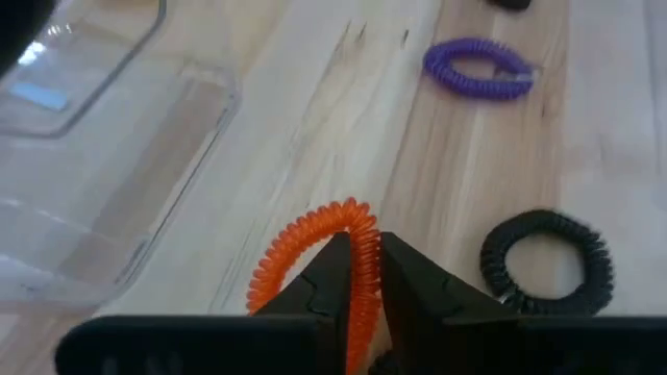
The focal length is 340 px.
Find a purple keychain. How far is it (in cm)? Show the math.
Position in the image: (496, 89)
Opposite edges: (423, 61), (533, 75)
Apparent size = sqrt((533 - 423)^2 + (75 - 61)^2) = 111 px
Actual size: about 6.1 cm
Depth = focal length * actual size / apparent size = 340 * 6.1 / 111 = 18.7 cm
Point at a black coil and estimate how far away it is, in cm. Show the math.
Position in the image: (589, 298)
Opposite edges: (480, 262), (611, 262)
Apparent size = 611 - 480 = 131 px
Actual size: about 5.2 cm
Depth = focal length * actual size / apparent size = 340 * 5.2 / 131 = 13.5 cm
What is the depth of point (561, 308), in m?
0.127
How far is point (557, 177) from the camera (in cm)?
16.0
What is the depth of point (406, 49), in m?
0.203
